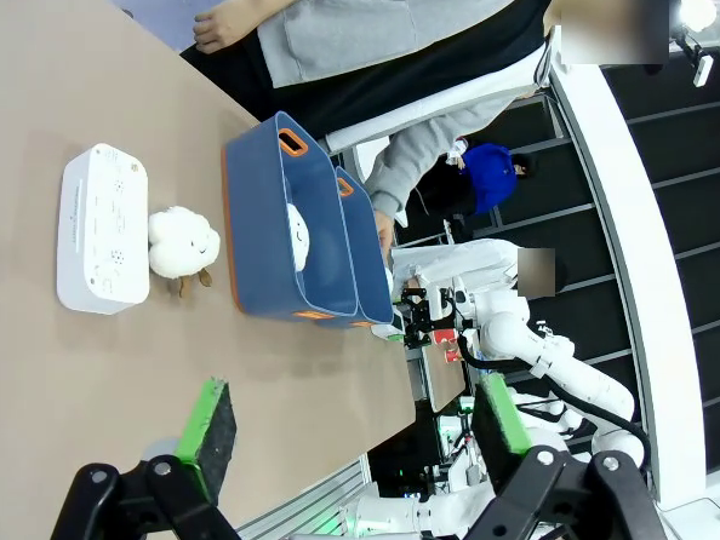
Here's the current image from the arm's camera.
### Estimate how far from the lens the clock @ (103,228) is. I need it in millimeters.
303

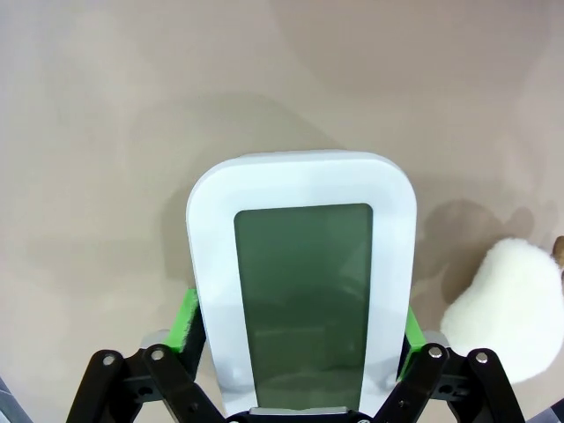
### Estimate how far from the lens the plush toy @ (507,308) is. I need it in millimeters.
112

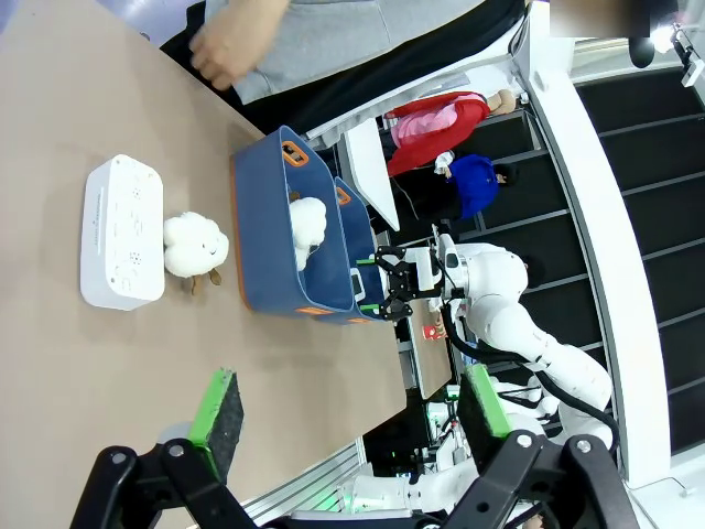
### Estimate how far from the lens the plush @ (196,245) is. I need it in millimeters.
405

